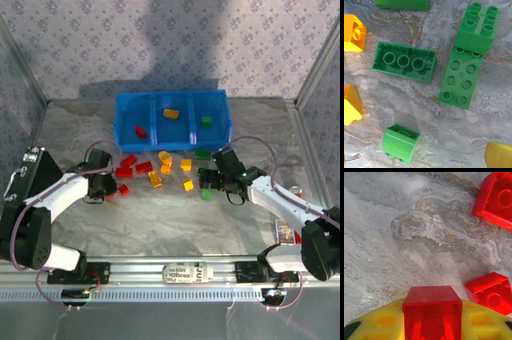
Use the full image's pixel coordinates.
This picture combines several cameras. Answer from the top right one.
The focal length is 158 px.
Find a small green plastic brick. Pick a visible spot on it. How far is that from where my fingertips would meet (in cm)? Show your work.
Where the fingertips would meet: pixel (415, 151), depth ≈ 9.3 cm
Small green plastic brick: pixel (400, 143), depth ≈ 15.0 cm
Forward = object depth - fingertip depth = 15.0 - 9.3 = 5.7 cm
Right of the fingertips ≈ -1.3 cm
Down from the fingertips ≈ 1.3 cm
Distance = sqrt(forward^2 + right^2 + down^2) = sqrt(5.7^2 + (-1.3)^2 + 1.3^2) = 6.0 cm
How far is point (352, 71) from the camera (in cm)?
19.9
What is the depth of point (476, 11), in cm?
14.6
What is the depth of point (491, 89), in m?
0.168
